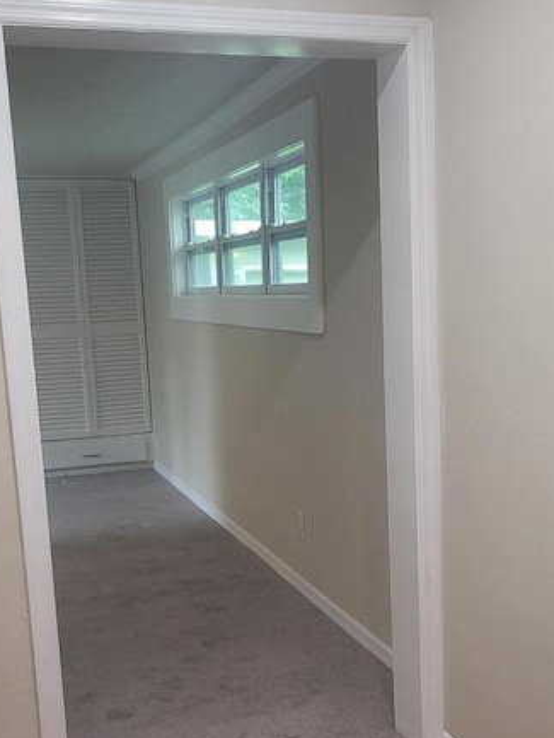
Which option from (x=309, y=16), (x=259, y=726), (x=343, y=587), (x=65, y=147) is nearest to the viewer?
(x=309, y=16)

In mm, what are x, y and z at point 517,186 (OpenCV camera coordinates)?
(559, -421, 2398)

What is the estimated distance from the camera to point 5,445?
2.57 m

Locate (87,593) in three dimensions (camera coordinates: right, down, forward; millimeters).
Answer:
(-880, 1052, 4802)

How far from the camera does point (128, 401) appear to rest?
8.23 meters

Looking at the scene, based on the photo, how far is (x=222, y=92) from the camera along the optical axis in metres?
5.04

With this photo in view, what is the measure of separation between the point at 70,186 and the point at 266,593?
14.3ft

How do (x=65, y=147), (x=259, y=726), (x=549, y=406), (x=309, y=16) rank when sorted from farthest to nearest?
1. (x=65, y=147)
2. (x=259, y=726)
3. (x=309, y=16)
4. (x=549, y=406)

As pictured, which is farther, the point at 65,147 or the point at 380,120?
the point at 65,147

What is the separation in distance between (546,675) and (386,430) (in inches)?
42.5

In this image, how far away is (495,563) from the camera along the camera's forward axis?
2.58 meters

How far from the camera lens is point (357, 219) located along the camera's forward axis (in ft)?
12.3

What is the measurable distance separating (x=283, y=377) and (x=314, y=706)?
1.79 m

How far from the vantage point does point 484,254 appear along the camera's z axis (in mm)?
2564

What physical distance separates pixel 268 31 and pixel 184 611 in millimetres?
2632

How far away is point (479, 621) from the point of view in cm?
269

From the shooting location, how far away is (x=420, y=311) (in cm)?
283

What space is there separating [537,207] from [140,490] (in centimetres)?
547

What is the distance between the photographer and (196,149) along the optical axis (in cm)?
617

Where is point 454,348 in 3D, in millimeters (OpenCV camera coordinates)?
(478, -54, 2758)

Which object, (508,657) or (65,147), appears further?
(65,147)

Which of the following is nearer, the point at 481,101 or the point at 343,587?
the point at 481,101

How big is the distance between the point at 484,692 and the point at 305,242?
2.26m
